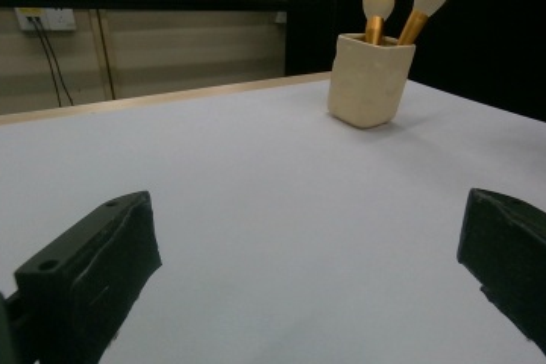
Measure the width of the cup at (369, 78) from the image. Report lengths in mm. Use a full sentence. The width across the cup at (369, 78) works out to 97 millimeters.
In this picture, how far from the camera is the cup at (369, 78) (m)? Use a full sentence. The cup at (369, 78) sits 0.412 meters from the camera.
